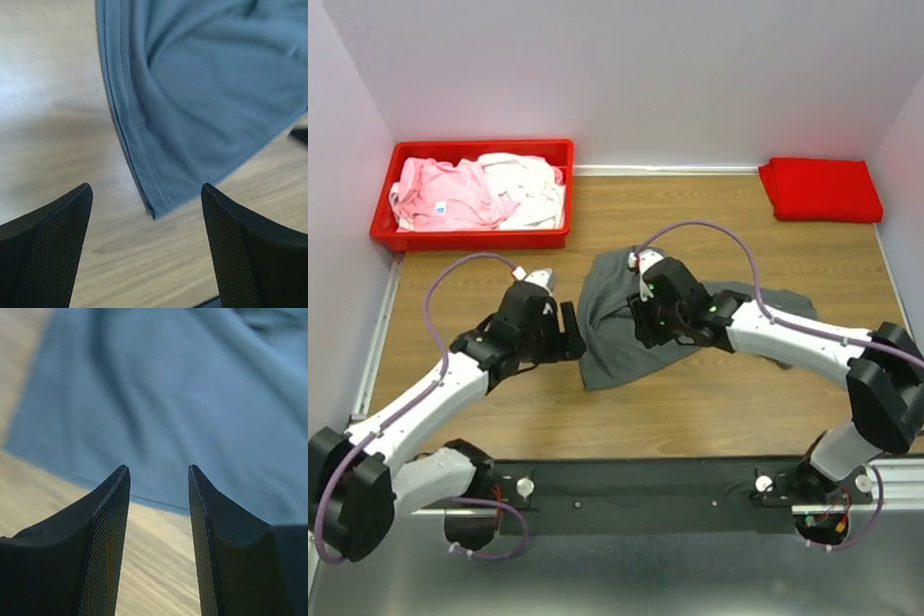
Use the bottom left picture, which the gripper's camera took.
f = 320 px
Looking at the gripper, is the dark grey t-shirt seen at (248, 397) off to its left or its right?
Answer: right
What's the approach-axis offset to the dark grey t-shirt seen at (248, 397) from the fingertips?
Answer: approx. 0.076 meters
